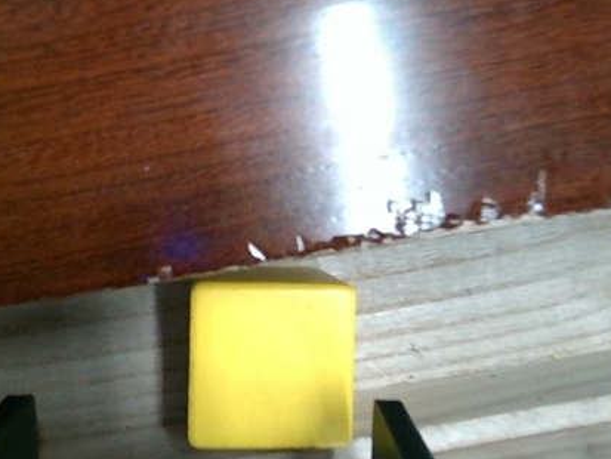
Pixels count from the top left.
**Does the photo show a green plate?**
no

**What's the distance to the spot at (466, 52) from the camera position?**
13.9 cm

**Please estimate how far the yellow block at (272, 360) lies from the spot at (218, 185).**
6.6 cm

**the depth at the spot at (169, 379)?**
21.7 cm

